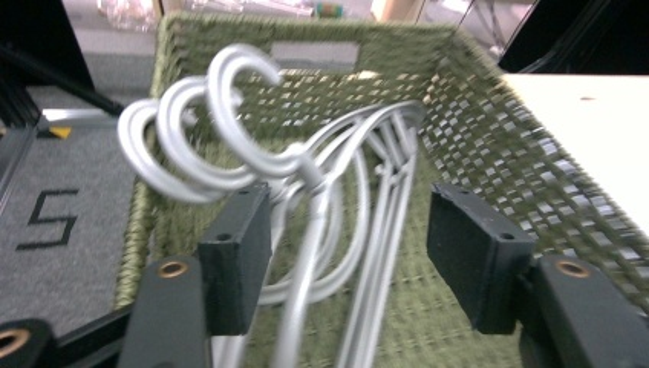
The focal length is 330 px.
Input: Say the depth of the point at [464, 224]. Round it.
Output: It's about 8 cm away.
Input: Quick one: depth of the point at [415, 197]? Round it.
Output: I'd say 32 cm.
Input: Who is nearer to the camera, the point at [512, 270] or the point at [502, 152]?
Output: Closer: the point at [512, 270]
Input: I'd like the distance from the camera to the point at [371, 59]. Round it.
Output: It's about 31 cm away.
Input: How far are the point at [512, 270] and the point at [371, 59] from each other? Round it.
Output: Best guess: 27 cm.
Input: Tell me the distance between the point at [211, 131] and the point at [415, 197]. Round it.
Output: Around 21 cm.
